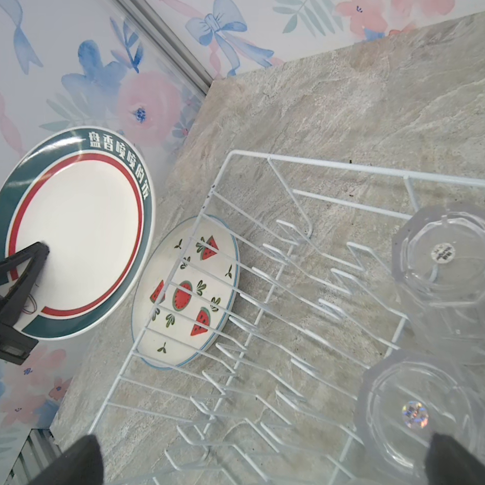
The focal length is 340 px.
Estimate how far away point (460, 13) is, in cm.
40.7
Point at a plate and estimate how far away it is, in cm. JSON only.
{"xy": [78, 195], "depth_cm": 36.1}
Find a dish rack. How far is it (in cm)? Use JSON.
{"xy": [227, 435], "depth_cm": 38.2}
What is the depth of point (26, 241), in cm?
36.0
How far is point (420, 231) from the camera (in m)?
0.22
